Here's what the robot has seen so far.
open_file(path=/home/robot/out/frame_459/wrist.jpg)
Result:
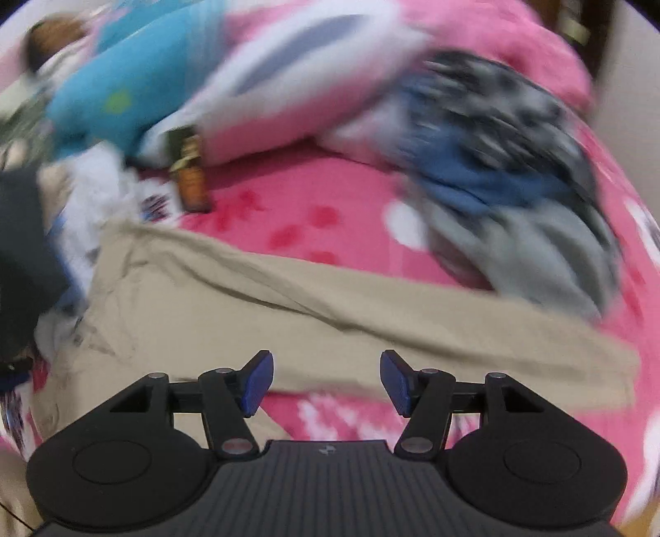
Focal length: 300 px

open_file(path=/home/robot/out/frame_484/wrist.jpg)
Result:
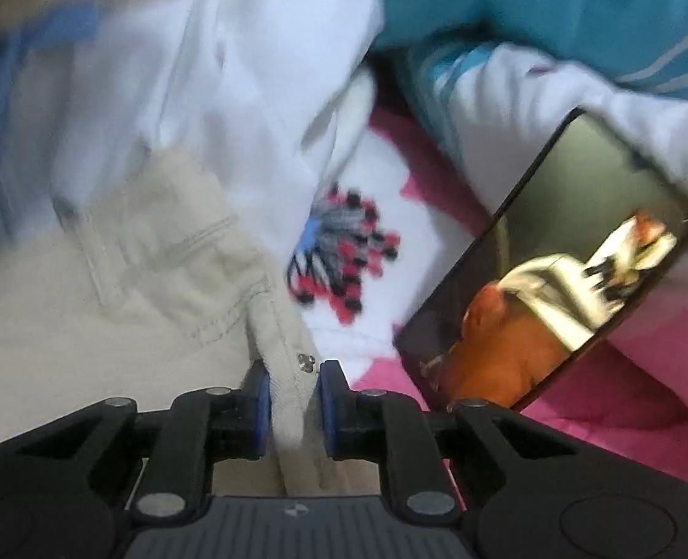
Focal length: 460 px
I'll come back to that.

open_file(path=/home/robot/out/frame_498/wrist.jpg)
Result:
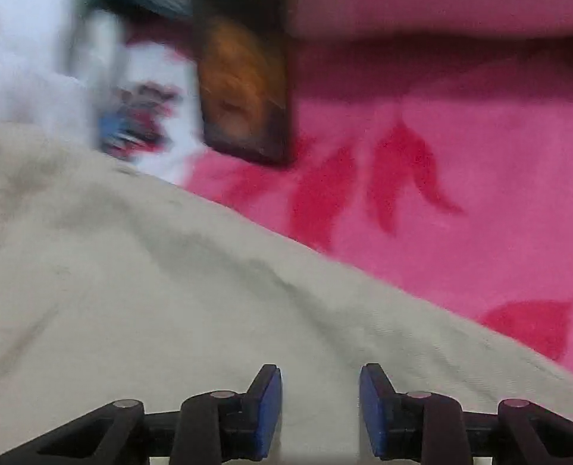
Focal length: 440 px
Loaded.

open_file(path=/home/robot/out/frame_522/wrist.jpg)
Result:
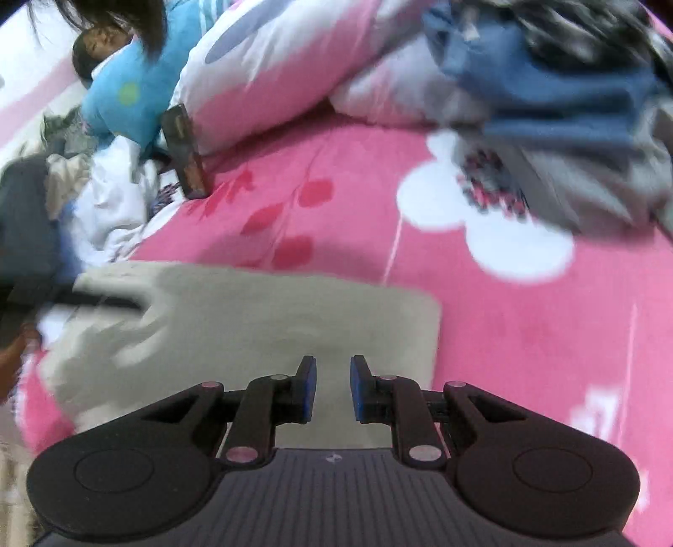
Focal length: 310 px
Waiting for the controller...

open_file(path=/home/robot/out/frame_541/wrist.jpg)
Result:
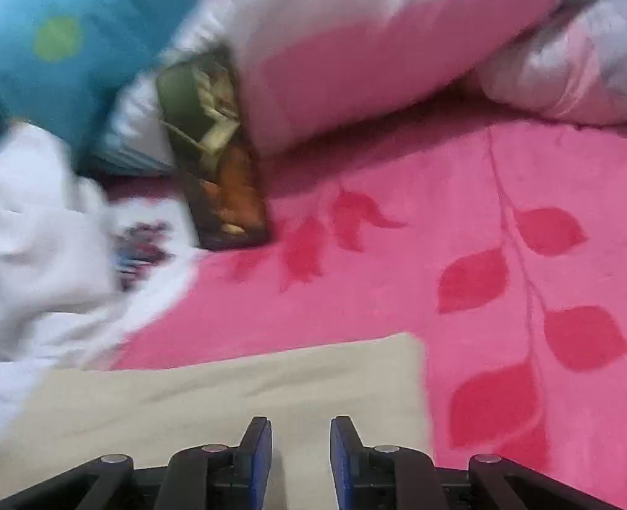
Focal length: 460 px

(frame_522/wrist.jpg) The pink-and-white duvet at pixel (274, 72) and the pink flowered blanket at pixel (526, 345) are 0.426 meters apart.
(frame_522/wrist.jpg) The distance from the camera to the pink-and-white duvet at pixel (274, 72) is 0.349 meters.
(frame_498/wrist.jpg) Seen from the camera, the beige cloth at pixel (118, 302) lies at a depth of 0.178 meters.
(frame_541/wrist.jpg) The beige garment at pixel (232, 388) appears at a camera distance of 0.198 meters.
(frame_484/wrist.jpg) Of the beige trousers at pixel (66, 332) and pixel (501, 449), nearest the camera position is pixel (501, 449).
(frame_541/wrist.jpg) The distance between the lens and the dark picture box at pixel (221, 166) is 0.347 meters.
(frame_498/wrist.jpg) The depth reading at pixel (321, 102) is 0.269 meters.
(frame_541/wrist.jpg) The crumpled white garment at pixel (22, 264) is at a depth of 0.298 meters.
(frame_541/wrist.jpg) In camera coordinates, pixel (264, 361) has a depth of 0.205 meters.
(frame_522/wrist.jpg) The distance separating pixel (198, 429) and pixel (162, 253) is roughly 0.383 meters.
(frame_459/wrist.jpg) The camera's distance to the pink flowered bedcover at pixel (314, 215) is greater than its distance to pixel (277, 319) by 0.103 meters.
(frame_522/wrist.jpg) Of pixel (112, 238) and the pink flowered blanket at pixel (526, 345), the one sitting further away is pixel (112, 238).
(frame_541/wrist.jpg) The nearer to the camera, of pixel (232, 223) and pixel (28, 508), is pixel (28, 508).
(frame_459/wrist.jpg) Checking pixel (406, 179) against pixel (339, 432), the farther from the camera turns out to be pixel (406, 179).
